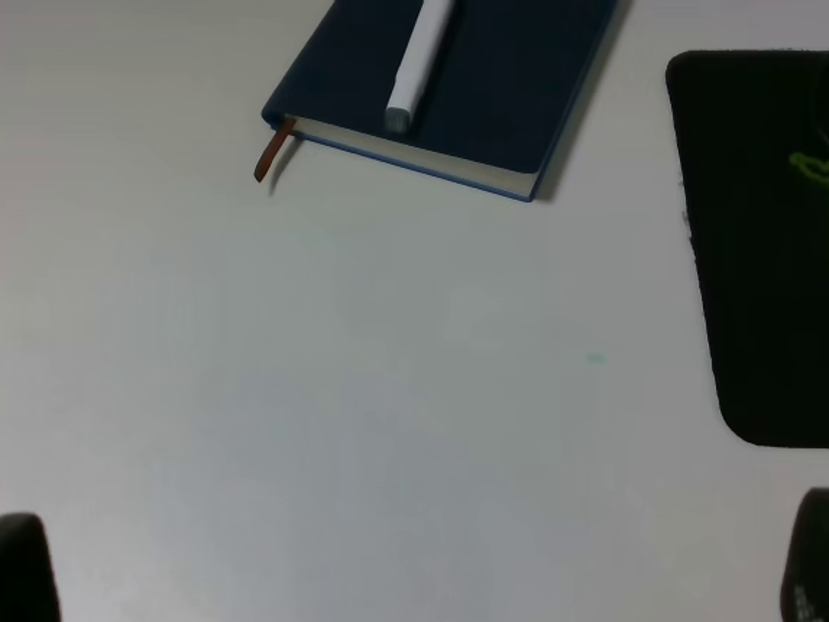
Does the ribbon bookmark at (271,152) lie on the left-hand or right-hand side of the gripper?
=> left
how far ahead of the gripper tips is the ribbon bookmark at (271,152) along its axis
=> 0.365 m
